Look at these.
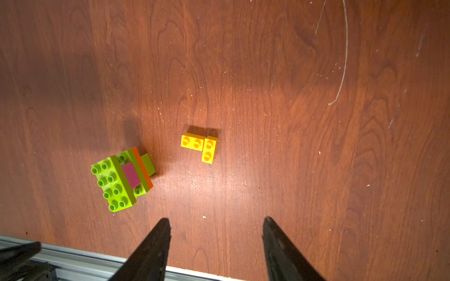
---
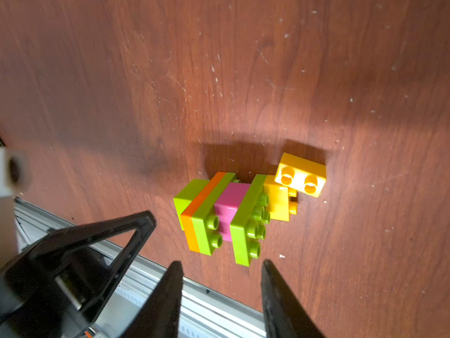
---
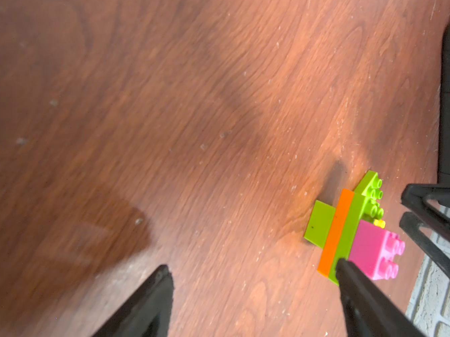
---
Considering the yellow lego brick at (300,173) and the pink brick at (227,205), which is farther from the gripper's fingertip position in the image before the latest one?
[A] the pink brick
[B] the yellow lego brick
[B]
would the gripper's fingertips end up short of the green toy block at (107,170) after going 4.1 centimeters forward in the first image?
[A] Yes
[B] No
[A]
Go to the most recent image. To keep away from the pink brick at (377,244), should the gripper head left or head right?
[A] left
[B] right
[A]
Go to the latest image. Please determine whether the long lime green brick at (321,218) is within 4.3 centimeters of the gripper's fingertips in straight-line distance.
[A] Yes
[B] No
[B]
